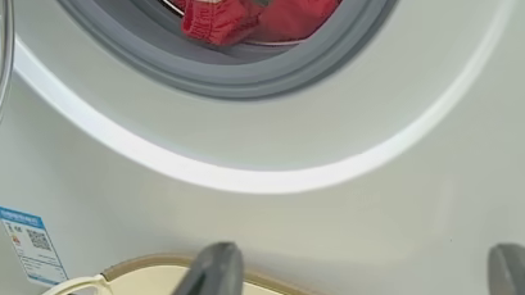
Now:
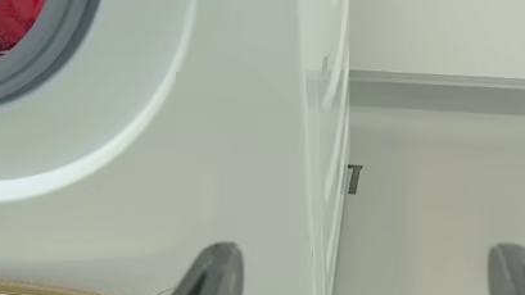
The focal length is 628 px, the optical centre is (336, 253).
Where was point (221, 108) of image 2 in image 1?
[505, 128]
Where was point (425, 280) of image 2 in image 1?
out of view
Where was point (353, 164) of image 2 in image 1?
out of view
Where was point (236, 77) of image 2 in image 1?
out of view
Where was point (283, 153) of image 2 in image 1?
out of view
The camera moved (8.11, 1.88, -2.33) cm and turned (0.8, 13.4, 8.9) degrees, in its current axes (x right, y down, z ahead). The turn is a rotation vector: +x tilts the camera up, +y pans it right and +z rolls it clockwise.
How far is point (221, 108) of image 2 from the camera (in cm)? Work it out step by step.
Same point in image 1: (505, 128)
Lens distortion: small
With the camera's turn undone = (505, 128) rotated by (-0.8, -13.4, -8.9) degrees = (335, 128)
Shift in x = 335 - 221 = 114 px
Pixels from centre = 335 - 336 = -1 px
Depth = (focal length × move right - pixels from centre × move ahead) / shift = (628 × 8.11 - (-1) × (-2.33)) / 114 = (5093.08 - 2.33) / 114 = 5090.75 / 114 = 44.7 cm
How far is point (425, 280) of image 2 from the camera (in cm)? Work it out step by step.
Same point in image 1: out of view, so can't triangulate
Estimated depth ≈ 78.2 cm
